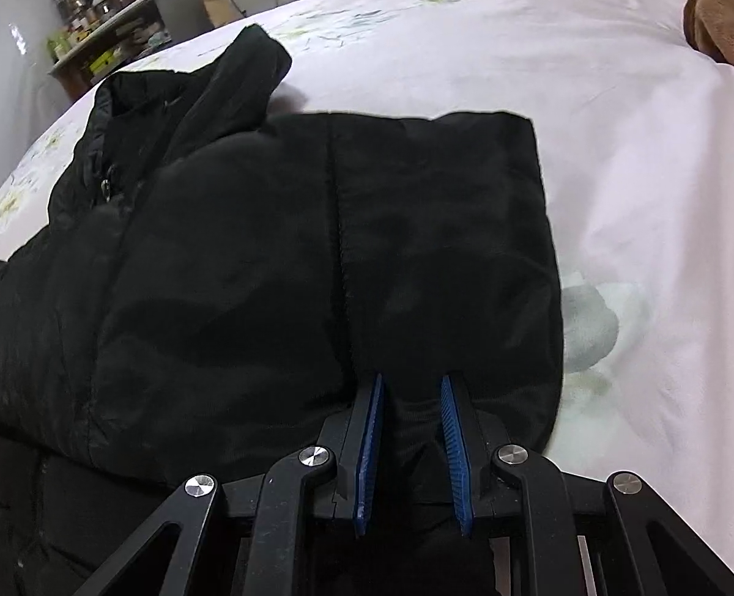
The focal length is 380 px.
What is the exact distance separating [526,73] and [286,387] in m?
0.29

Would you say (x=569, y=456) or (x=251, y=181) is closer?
(x=569, y=456)

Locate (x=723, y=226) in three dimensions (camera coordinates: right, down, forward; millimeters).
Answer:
(187, -38, 129)

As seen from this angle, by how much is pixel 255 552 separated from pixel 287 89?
0.38m

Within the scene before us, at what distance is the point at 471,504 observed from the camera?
0.217 ft

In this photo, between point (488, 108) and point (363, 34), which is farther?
point (363, 34)

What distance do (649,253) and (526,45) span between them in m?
0.27

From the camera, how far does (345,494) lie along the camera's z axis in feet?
0.23

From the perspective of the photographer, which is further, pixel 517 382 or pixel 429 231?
pixel 429 231

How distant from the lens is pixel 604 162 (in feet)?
0.58

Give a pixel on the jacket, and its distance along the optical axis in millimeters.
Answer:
[241,259], 140 millimeters

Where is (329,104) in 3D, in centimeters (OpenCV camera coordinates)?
(-3.4, -15.9, 28.2)

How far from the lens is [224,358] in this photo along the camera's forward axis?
5.14 inches

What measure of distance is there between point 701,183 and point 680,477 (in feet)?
0.55

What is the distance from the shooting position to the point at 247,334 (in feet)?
0.43

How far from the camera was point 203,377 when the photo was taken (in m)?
0.13

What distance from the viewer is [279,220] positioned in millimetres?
148

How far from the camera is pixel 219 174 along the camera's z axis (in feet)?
0.52
